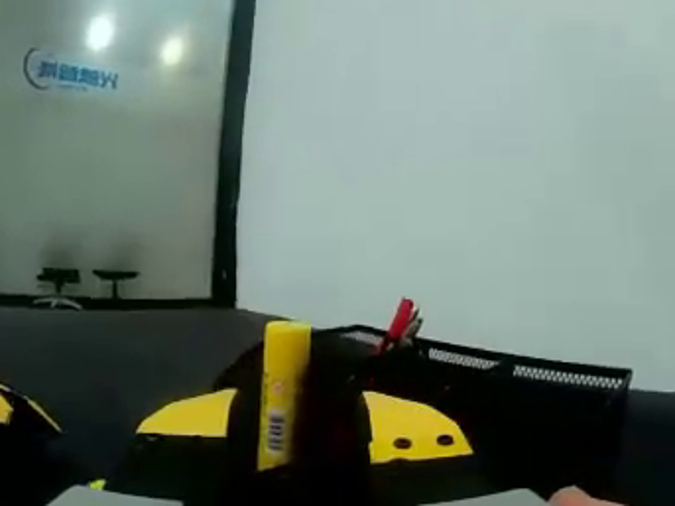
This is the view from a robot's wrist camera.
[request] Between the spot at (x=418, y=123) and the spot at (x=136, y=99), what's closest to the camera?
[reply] The spot at (x=418, y=123)
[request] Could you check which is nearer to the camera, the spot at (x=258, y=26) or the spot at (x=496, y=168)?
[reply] The spot at (x=496, y=168)
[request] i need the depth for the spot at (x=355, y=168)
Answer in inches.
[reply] Approx. 28.8 in
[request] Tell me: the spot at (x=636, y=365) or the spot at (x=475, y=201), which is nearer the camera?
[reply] The spot at (x=636, y=365)
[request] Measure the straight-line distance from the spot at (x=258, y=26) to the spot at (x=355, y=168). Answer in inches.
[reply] Approx. 22.8 in
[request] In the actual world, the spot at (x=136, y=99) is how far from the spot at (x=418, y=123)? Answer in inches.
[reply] Approx. 26.9 in
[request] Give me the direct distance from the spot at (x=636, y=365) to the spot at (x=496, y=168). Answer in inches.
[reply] Approx. 12.5 in
